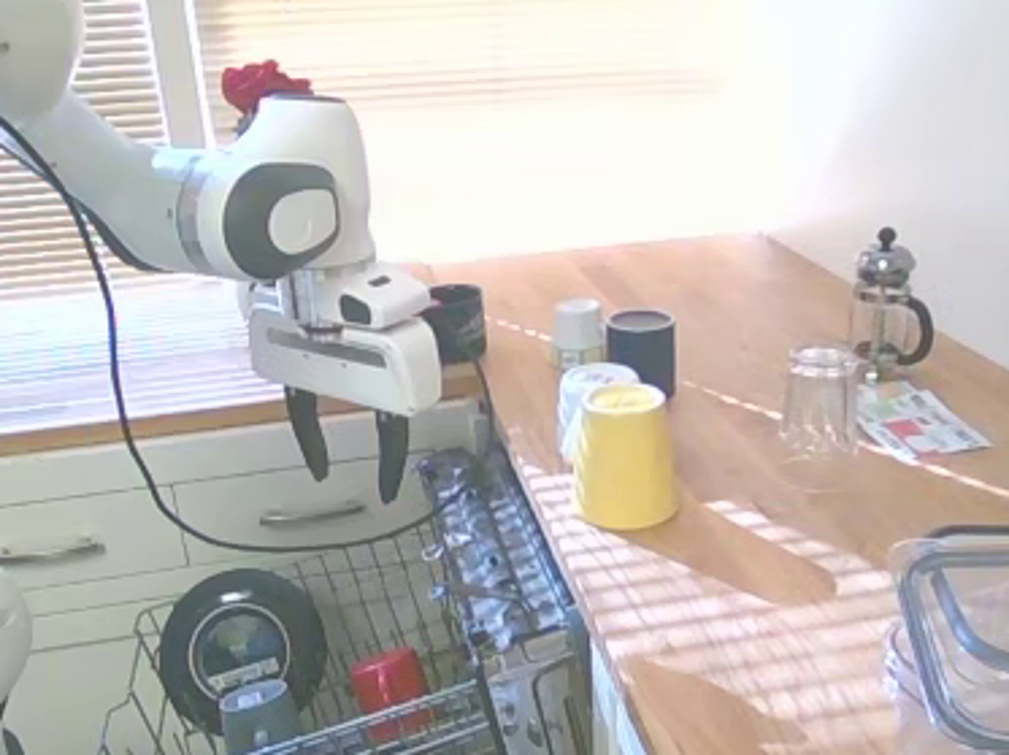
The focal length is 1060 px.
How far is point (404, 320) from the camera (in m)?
0.874
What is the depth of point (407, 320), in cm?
87.5
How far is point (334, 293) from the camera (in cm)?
85.7
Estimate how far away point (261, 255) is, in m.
0.770
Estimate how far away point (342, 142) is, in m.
0.833
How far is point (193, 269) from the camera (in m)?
0.807
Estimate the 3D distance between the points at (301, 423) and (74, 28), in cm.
44.3
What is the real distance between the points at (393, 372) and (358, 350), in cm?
4.2
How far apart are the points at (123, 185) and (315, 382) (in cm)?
23.2
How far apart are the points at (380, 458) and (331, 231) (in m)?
0.215
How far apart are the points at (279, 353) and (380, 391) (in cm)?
12.0
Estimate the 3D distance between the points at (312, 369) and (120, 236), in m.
0.197
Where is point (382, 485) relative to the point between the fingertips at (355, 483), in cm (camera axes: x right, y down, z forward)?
3.0, 0.0, -3.8
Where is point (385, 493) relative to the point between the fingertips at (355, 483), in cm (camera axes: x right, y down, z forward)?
3.2, 0.7, -3.6
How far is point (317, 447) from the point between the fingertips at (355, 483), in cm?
4.9
